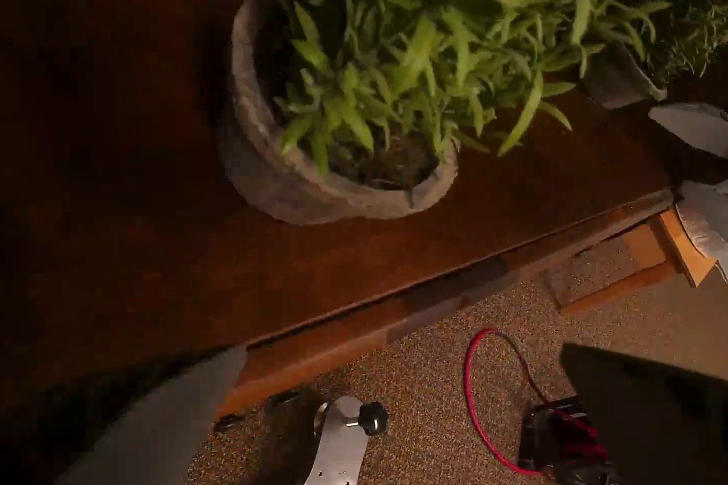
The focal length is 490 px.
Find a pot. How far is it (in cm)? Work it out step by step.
Position in the image: (614, 77)
Endpoints: (600, 105), (640, 66)
Span in the image = √((640 - 600)² + (105 - 66)²) = 56 px
True span ≈ 5.4 cm
Depth = focal length · true span / span in the image = 490 · 5.4 / 56 = 47.2 cm
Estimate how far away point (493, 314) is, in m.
1.423
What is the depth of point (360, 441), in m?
0.901
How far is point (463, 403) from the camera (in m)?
1.218
